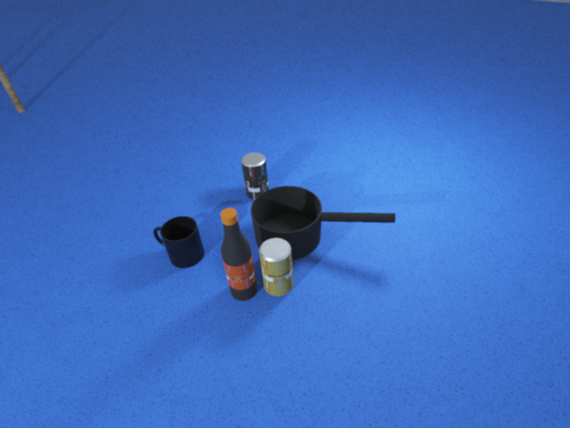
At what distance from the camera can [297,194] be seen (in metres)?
1.020

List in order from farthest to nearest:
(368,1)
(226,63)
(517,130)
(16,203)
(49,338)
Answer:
(368,1), (226,63), (517,130), (16,203), (49,338)

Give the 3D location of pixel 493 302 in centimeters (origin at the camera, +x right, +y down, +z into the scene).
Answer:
(43.6, 18.4, 83.4)

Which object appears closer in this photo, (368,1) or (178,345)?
(178,345)

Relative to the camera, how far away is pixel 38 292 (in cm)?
92.3

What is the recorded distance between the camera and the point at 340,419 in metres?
0.680

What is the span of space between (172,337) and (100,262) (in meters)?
0.309

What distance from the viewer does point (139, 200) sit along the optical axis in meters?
1.155

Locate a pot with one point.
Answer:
[298,215]

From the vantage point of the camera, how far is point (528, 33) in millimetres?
1959

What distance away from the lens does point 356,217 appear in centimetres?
89.3

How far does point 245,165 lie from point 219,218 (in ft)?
0.530

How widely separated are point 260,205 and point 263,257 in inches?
9.08

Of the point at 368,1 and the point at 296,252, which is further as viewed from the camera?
the point at 368,1

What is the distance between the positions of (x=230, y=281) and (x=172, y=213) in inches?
14.17

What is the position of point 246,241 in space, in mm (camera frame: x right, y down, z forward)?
(-76, 54, 792)

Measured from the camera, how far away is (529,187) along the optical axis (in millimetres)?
1100

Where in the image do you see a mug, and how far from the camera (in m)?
(184, 248), 0.910 m

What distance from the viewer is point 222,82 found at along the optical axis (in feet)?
5.679
